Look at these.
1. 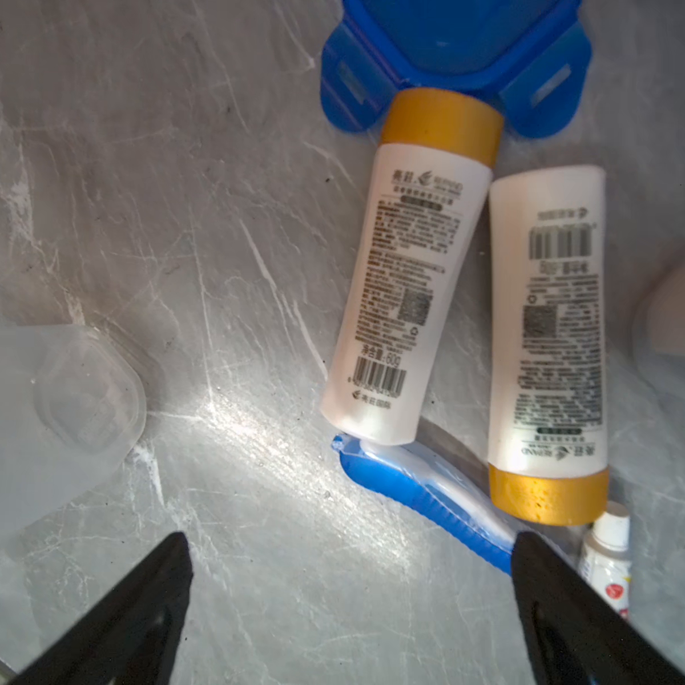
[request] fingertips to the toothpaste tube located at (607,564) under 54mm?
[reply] nope
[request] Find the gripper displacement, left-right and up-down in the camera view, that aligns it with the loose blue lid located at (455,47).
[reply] 36mm right and 112mm up
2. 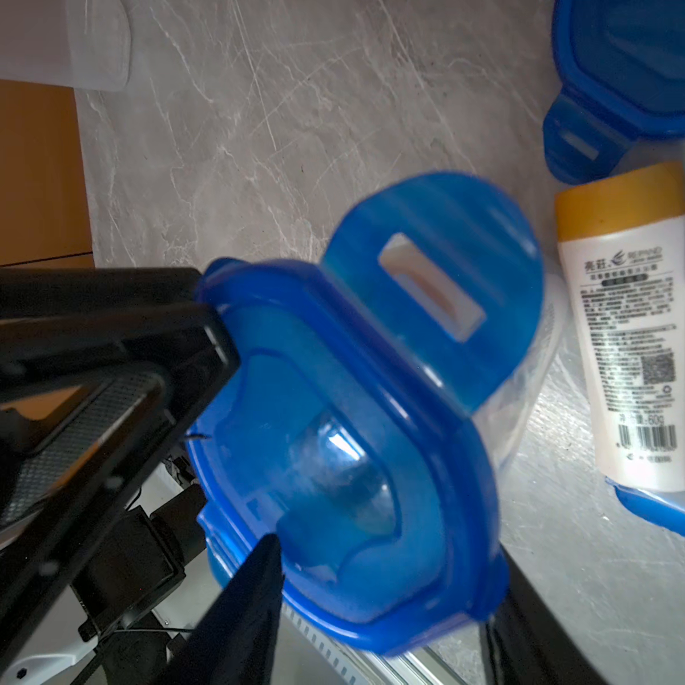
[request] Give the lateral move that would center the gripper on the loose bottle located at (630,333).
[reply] 95mm right
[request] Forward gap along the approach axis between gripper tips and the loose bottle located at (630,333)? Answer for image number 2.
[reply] 69mm
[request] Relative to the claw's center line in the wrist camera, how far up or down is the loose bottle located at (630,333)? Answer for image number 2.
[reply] 23mm up
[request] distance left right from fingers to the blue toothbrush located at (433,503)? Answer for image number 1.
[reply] 33mm right
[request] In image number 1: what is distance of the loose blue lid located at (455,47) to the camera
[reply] 137mm
